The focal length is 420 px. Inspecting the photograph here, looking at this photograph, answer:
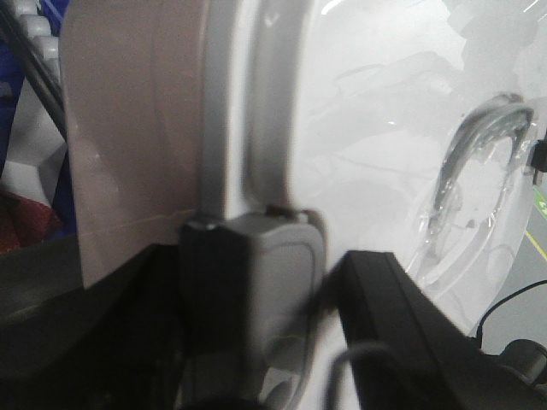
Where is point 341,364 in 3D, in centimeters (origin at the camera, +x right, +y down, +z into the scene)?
(2.5, 5.7, 13.7)

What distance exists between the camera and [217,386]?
0.329 ft

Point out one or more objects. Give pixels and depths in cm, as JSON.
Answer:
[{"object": "pinkish wall", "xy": [128, 127], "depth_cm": 10.0}, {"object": "glossy white lid", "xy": [368, 127], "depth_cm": 11.1}]

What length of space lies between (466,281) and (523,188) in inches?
2.90

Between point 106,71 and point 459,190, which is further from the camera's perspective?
point 459,190

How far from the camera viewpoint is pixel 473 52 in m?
0.142

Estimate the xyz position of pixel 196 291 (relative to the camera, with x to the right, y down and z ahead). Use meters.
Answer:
(-0.015, 0.023, 0.093)

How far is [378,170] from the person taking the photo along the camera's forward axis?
12.4 centimetres

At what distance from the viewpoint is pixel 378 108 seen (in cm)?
11.1

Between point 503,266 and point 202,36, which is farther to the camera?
point 503,266

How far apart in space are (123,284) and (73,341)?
0.019 metres

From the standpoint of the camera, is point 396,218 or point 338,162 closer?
point 338,162

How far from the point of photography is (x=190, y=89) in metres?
0.087

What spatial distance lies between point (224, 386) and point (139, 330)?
0.095 ft

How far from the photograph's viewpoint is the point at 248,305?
0.290 feet

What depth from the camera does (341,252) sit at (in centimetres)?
11.6

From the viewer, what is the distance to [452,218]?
0.605 feet

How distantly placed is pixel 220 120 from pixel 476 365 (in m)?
0.063
